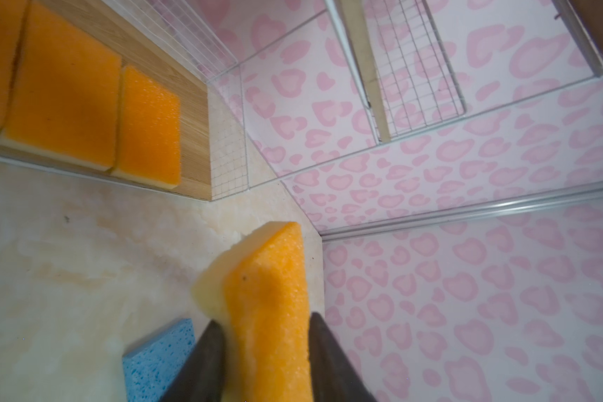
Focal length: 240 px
**If I nudge the orange sponge at column 61, row 120 away from the blue sponge at column 152, row 366, which way does it travel in the photo, left or right?**
Left

**Using the usual image convention with the origin at the top-left corner, which has a smaller row index: the orange sponge at column 61, row 120 or the blue sponge at column 152, row 366?**
The orange sponge

**Using column numbers that increase to the right, is the column of the blue sponge at column 152, row 366 the bigger number compared with the orange sponge at column 61, row 120?**
Yes

